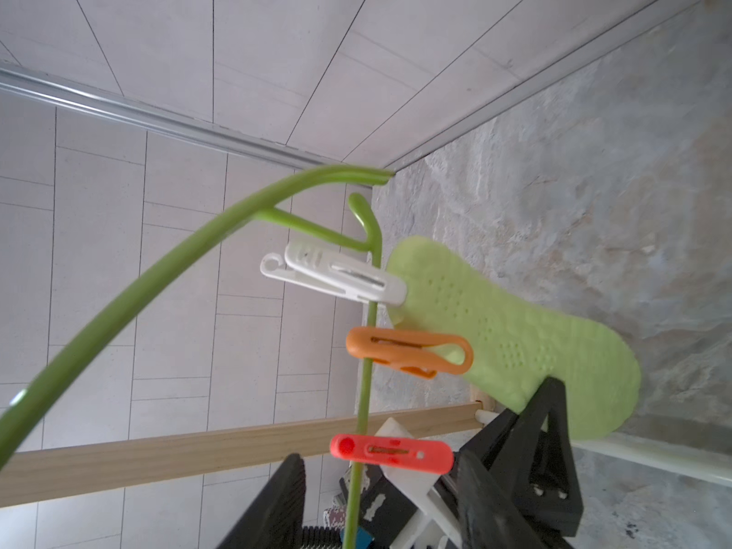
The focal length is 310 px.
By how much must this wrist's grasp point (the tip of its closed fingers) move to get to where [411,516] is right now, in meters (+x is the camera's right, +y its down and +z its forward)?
(0.024, 0.080, 0.085)

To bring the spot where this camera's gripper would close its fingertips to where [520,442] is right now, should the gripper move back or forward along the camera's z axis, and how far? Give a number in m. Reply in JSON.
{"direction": "forward", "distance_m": 0.084}

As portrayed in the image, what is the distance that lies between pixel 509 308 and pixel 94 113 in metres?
0.709

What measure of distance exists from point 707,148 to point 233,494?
872 millimetres

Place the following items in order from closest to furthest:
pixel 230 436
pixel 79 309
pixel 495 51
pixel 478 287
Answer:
pixel 478 287 < pixel 230 436 < pixel 495 51 < pixel 79 309

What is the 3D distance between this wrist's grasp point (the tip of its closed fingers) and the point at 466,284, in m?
0.112

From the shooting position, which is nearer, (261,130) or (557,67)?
(557,67)

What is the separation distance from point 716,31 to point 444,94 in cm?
26.6

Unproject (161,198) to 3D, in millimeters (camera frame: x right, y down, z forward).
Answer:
(-384, -132, 598)

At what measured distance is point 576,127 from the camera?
1.007 feet

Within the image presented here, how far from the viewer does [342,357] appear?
75.1 centimetres

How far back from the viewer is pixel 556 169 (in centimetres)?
32.1

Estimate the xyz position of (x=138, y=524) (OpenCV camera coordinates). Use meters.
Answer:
(-0.444, 0.456, 0.589)

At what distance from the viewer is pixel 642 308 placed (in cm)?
24.1

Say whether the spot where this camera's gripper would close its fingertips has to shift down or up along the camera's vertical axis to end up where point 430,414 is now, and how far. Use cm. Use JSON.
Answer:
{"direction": "down", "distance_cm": 8.6}

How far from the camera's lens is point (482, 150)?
420mm

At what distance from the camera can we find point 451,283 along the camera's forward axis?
17.3 cm

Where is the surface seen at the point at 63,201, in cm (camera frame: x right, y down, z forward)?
(-51.0, -11.5, 54.2)

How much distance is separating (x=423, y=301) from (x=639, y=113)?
0.262 metres

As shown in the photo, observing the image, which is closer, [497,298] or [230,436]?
[497,298]

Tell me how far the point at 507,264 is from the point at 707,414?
0.668ft

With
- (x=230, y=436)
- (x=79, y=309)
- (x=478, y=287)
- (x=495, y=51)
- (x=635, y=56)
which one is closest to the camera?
(x=478, y=287)

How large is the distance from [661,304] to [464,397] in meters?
0.240

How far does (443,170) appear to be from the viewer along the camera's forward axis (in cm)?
49.6

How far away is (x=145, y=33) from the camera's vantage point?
15.57 inches

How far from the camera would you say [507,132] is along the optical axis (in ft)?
1.266

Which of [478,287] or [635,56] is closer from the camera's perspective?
[478,287]
